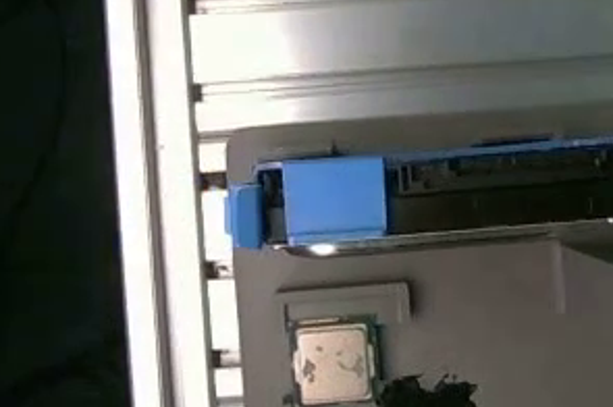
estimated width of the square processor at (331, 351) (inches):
1.3
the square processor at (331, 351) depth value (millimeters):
346
